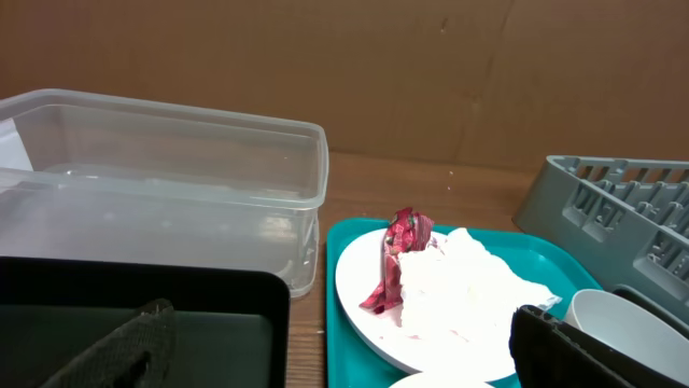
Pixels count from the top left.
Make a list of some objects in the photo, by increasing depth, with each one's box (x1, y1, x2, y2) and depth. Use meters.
teal tray: [326, 218, 601, 388], 0.269 m
black tray: [0, 258, 290, 388], 0.281 m
white cup: [564, 290, 689, 385], 0.311 m
white plate: [335, 230, 516, 382], 0.341 m
white crumpled napkin: [398, 228, 561, 346], 0.346 m
gray dish rack: [514, 156, 689, 329], 0.368 m
red candy wrapper: [360, 207, 434, 314], 0.370 m
clear plastic container: [0, 89, 328, 296], 0.423 m

